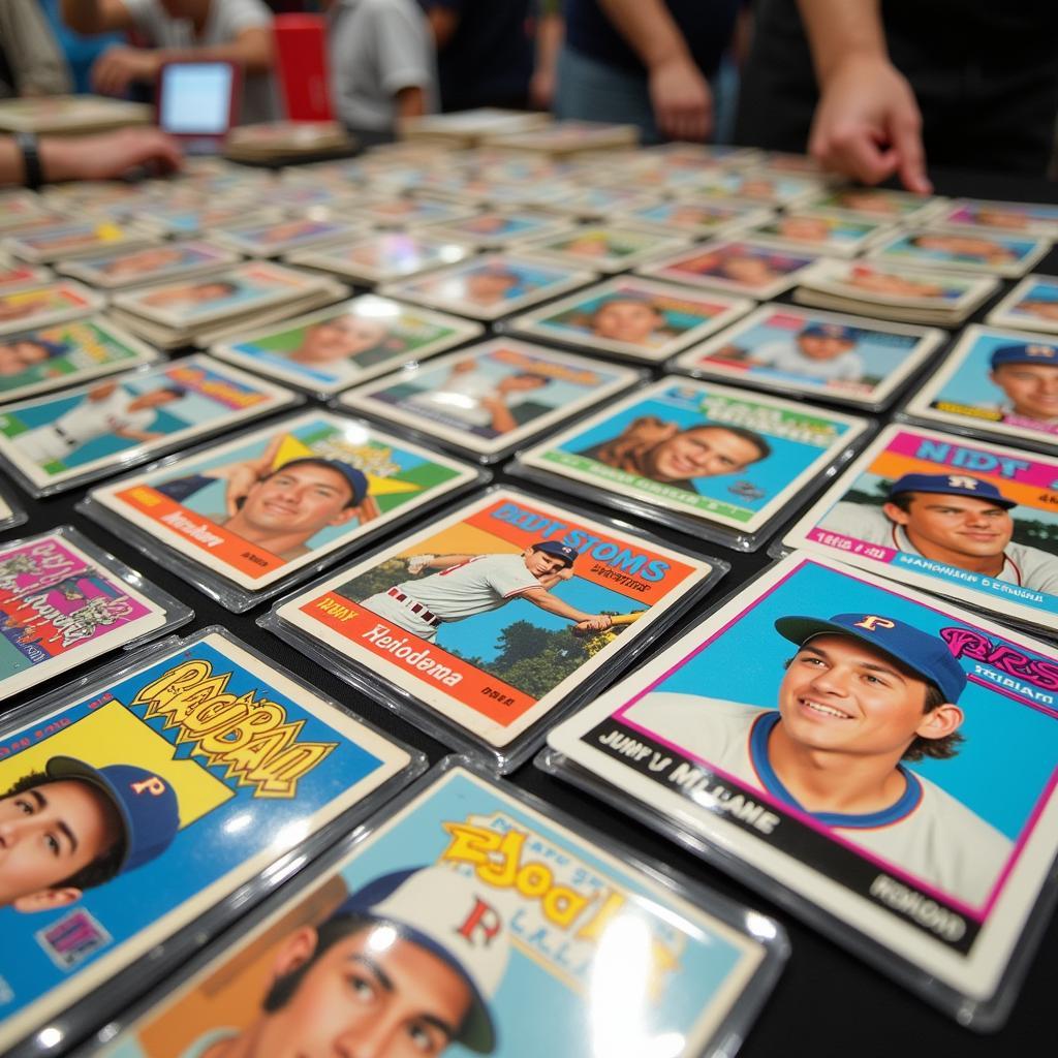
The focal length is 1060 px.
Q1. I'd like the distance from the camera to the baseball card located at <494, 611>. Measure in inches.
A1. Measured from the camera, the baseball card located at <494, 611> is 9.9 inches away.

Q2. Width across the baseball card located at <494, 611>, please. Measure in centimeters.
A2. The width across the baseball card located at <494, 611> works out to 6.3 centimeters.

